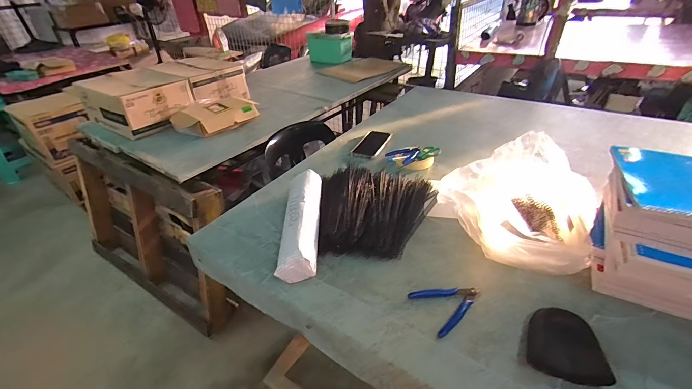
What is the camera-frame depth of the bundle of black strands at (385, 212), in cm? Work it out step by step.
Edges: (320, 201), (436, 201)
Physical size parallel to the image plane ≈ 25.5 cm
Apparent size = 436 - 320 = 116 px
Focal length ≈ 320 px
Depth = focal length * physical size / apparent size = 320 * 25.5 / 116 = 70.3 cm
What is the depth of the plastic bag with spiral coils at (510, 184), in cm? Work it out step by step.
Edges: (485, 158), (579, 271)
Physical size parallel to the image plane ≈ 30.1 cm
Apparent size = sqrt((579 - 485)^2 + (271 - 158)^2) = 147 px
Depth = focal length * physical size / apparent size = 320 * 30.1 / 147 = 65.5 cm
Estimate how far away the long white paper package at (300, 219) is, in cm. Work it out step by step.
Edges: (312, 169), (291, 283)
Physical size parallel to the image plane ≈ 24.7 cm
Apparent size = sqrt((312 - 291)^2 + (283 - 169)^2) = 116 px
Depth = focal length * physical size / apparent size = 320 * 24.7 / 116 = 68.1 cm
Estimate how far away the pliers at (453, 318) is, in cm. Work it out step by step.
Edges: (407, 295), (477, 295)
Physical size parallel to the image plane ≈ 11.9 cm
Apparent size = 477 - 407 = 70 px
Depth = focal length * physical size / apparent size = 320 * 11.9 / 70 = 54.4 cm
